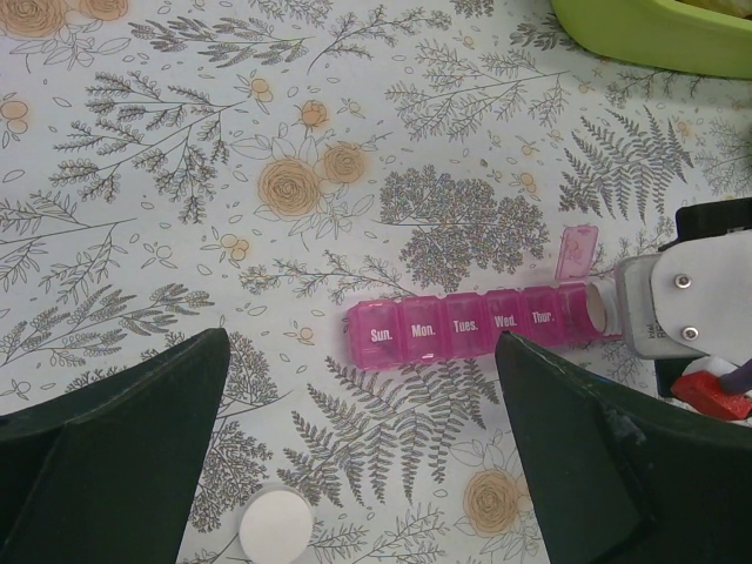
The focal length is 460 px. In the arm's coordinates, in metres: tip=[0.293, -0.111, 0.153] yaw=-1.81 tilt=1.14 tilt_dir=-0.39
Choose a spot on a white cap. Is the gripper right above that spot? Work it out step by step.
White cap: at (275, 531)
Where the gripper would land: (296, 367)
Offset right in the picture ≈ -0.009 m
Offset up in the picture ≈ -0.088 m
Picture right, in the arm's axes = (cos(yaw), sin(yaw)) = (cos(-1.81), sin(-1.81)) = (-0.237, -0.972)
Picture up, in the arm's axes = (-sin(yaw), cos(yaw)) = (0.972, -0.237)
Move = offset right × picture right + offset up × picture up = -0.009 × (-0.237, -0.972) + (-0.088) × (0.972, -0.237) = (-0.083, 0.030) m
Goal = tip + move = (0.293, -0.111) + (-0.083, 0.030) = (0.210, -0.081) m
Length of the move = √((-0.083)² + 0.030²) = 0.088 m
Lined up (within 0.02 m)? 0.088 ≥ 0.02, so no
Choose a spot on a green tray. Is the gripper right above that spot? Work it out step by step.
Green tray: at (666, 34)
Where the gripper would land: (296, 367)
Offset right in the picture ≈ 0.257 m
Offset up in the picture ≈ 0.246 m
Picture right, in the arm's axes = (cos(yaw), sin(yaw)) = (cos(-1.81), sin(-1.81)) = (-0.237, -0.972)
Picture up, in the arm's axes = (-sin(yaw), cos(yaw)) = (0.972, -0.237)
Move = offset right × picture right + offset up × picture up = 0.257 × (-0.237, -0.972) + 0.246 × (0.972, -0.237) = (0.178, -0.308) m
Goal = tip + move = (0.293, -0.111) + (0.178, -0.308) = (0.471, -0.419) m
Length of the move = √(0.178² + (-0.308)²) = 0.356 m
Lined up (within 0.02 m)? 0.356 ≥ 0.02, so no
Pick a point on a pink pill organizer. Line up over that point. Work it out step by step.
Pink pill organizer: at (458, 326)
Where the gripper would land: (296, 367)
Offset right in the picture ≈ 0.095 m
Offset up in the picture ≈ 0.025 m
Picture right, in the arm's axes = (cos(yaw), sin(yaw)) = (cos(-1.81), sin(-1.81)) = (-0.237, -0.972)
Picture up, in the arm's axes = (-sin(yaw), cos(yaw)) = (0.972, -0.237)
Move = offset right × picture right + offset up × picture up = 0.095 × (-0.237, -0.972) + 0.025 × (0.972, -0.237) = (0.002, -0.098) m
Goal = tip + move = (0.293, -0.111) + (0.002, -0.098) = (0.295, -0.209) m
Length of the move = √(0.002² + (-0.098)²) = 0.098 m
Lined up to begin with (within 0.02 m)? 0.098 ≥ 0.02, so no
